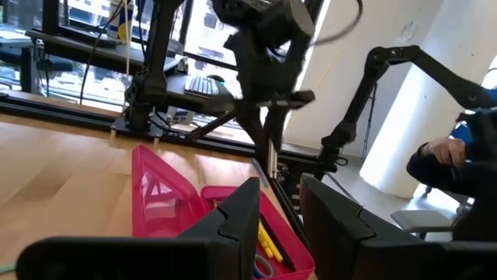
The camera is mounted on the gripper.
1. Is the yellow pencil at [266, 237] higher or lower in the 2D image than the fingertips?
Lower
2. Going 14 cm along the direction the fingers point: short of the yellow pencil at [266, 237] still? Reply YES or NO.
YES
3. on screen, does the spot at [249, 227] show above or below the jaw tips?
Below
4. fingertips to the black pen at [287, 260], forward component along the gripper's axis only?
22.4 cm
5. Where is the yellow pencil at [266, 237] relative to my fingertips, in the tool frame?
Right 1.7 cm, then down 25.2 cm, then forward 26.2 cm
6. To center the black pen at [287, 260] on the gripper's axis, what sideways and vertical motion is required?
Right 4.9 cm, then down 26.6 cm
